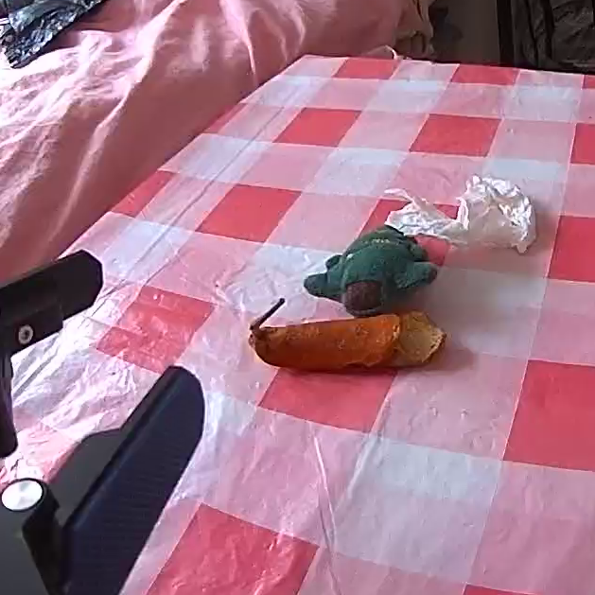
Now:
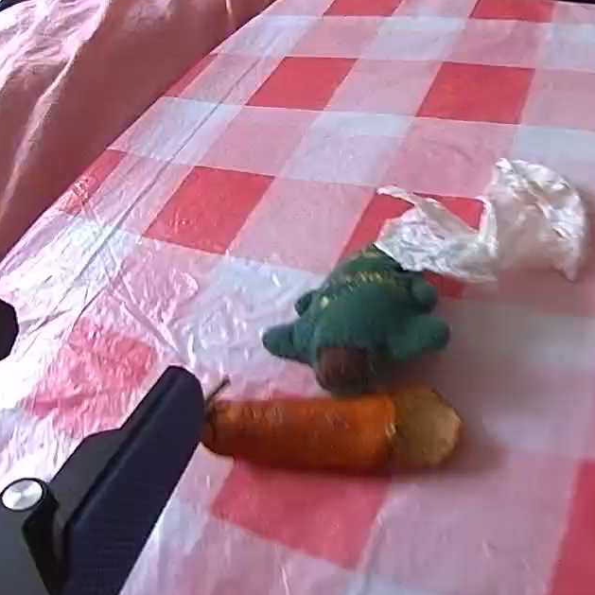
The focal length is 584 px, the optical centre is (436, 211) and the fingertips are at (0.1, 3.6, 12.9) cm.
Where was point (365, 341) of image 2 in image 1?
[380, 276]
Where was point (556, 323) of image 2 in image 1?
[510, 278]
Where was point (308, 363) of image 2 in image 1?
[337, 297]
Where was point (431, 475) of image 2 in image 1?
[423, 370]
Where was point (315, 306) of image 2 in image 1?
[343, 259]
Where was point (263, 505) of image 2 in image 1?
[301, 397]
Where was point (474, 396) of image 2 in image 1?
[452, 322]
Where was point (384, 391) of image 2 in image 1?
[392, 311]
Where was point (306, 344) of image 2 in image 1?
[337, 283]
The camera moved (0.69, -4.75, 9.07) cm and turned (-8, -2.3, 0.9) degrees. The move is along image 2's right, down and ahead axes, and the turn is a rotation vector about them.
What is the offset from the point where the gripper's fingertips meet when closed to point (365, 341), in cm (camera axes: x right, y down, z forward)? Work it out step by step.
Match in image 1: (380, 276)
Lens distortion: small
Without the rotation = (380, 276) rotated by (8, 2.3, -0.9) degrees = (404, 195)
Parallax in y = 195 - 341 = -146 px
Pixels from centre = 195 - 211 = -16 px
Depth = (focal length × move down - pixels from centre × move ahead) / parallax = (584 × (-4.75) - (-16) × 9.07) / (-146) = (-2774 - (-145.12)) / (-146) = -2628.88 / (-146) = 18.0 cm
Right of the camera = (x - centre x) × depth / focal length = (365 - 436) × 18.0 / 584 = -2.2 cm
Down from the camera = (y - centre y) × depth / focal length = (341 - 211) × 18.0 / 584 = 4.0 cm
Offset = (right, down, depth) - fingertips = (-2.2, 4.0, 18.0) - (0.1, 3.6, 12.9) = (-2.3, 0.4, 5.1) cm
Would closing now pinch that exact spot? no
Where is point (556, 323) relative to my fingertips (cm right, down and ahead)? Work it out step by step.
Match in image 1: (510, 278)
Lens distortion: small
Without the rotation = (510, 278) rotated by (8, 2.3, -0.9) degrees = (534, 195)
Parallax in y = 195 - 323 = -128 px
Pixels from centre = 195 - 211 = -16 px
Depth = (focal length × move down - pixels from centre × move ahead) / parallax = (584 × (-4.75) - (-16) × 9.07) / (-128) = (-2774 - (-145.12)) / (-128) = -2628.88 / (-128) = 20.5 cm
Right of the camera = (x - centre x) × depth / focal length = (556 - 436) × 20.5 / 584 = 4.2 cm
Down from the camera = (y - centre y) × depth / focal length = (323 - 211) × 20.5 / 584 = 3.9 cm
Offset = (right, down, depth) - fingertips = (4.2, 3.9, 20.5) - (0.1, 3.6, 12.9) = (4.1, 0.3, 7.6) cm
Would closing now pinch that exact spot? no
